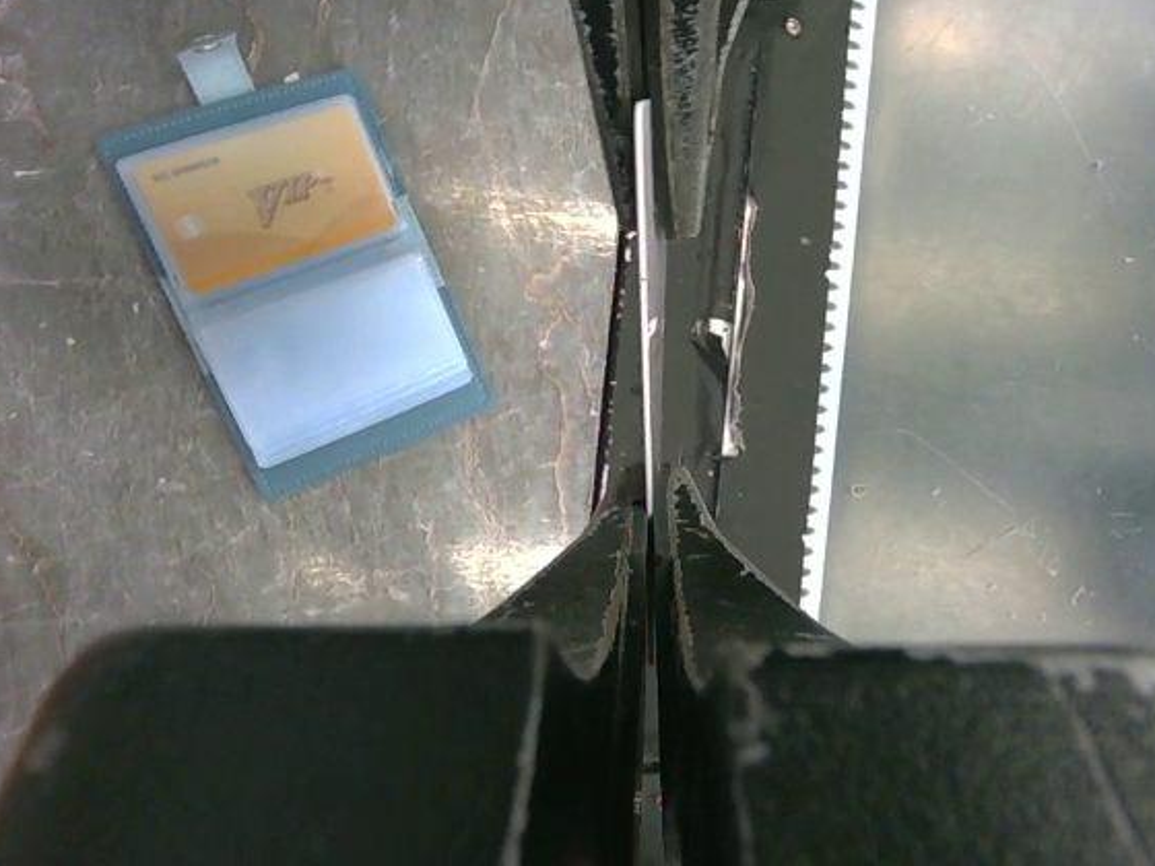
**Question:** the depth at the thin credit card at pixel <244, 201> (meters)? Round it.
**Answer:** I'd estimate 0.33 meters.

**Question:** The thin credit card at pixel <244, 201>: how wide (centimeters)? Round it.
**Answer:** Looks like 6 centimeters.

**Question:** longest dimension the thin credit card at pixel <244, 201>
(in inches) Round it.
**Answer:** 4 inches or so.

